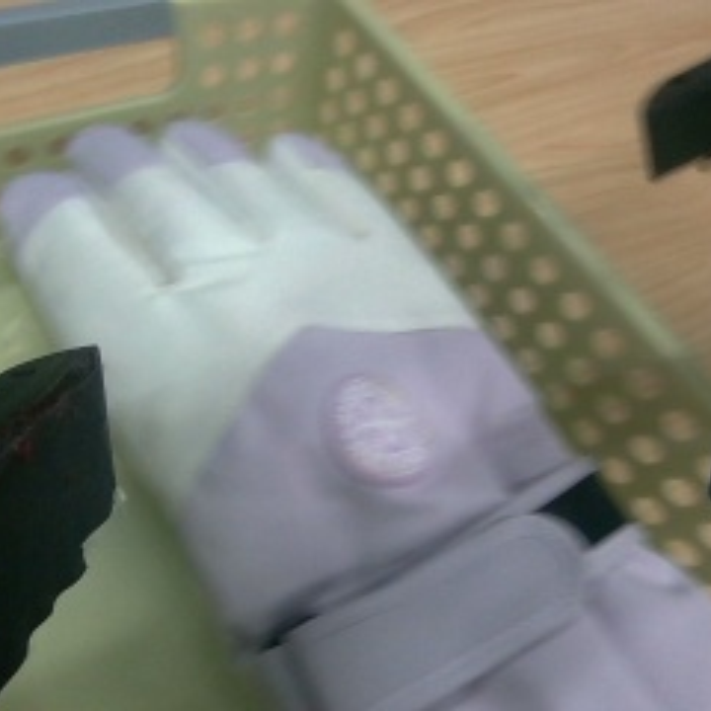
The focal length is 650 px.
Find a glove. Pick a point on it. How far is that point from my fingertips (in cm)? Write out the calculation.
Where the fingertips would meet: at (407, 398), depth ≈ 11.4 cm
Glove: at (428, 570), depth ≈ 14.3 cm
Ahead = object depth - fingertip depth = 14.3 - 11.4 = 2.9 cm
Right of the fingertips ≈ 0.7 cm
Down from the fingertips ≈ 4.0 cm
Total distance = sqrt(ahead^2 + right^2 + down^2) = sqrt(2.9^2 + 0.7^2 + 4.0^2) = 5.0 cm
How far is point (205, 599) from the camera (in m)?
0.20
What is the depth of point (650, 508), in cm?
19.0
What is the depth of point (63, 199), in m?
0.18
